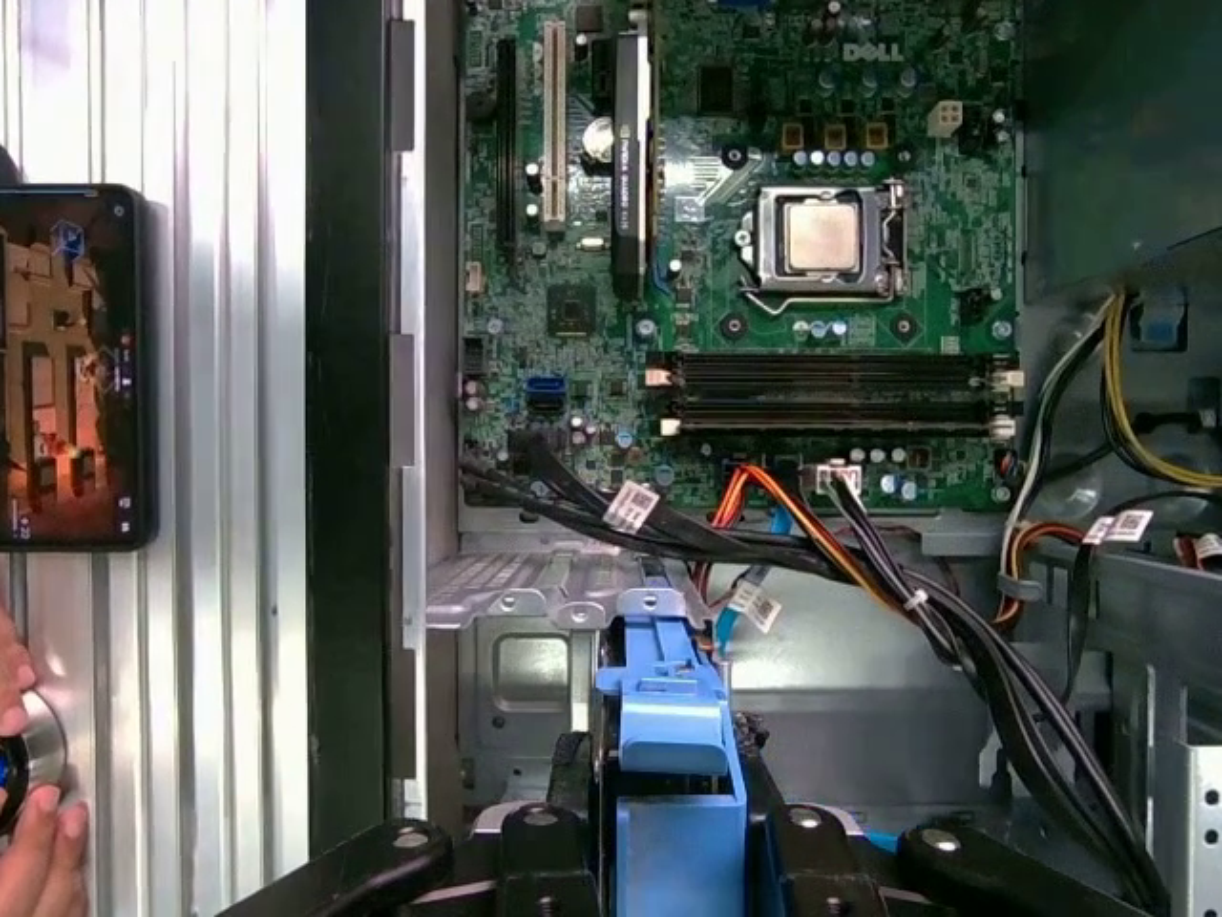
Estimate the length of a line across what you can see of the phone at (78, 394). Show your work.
Real size ~ 16.5 cm
Edge pixels: (78, 184), (78, 549)
Size in pixels = 549 - 184 = 365 px
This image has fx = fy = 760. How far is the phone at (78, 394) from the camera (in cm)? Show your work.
Depth = focal length * real size / size in pixels = 760 * 16.5 / 365 = 34.4 cm
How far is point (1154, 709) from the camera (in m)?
0.25
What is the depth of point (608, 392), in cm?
33.2
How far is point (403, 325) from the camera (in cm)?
18.2
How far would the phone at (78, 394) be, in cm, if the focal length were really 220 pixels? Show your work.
Depth = focal length * real size / size in pixels = 220 * 16.5 / 365 = 9.9 cm
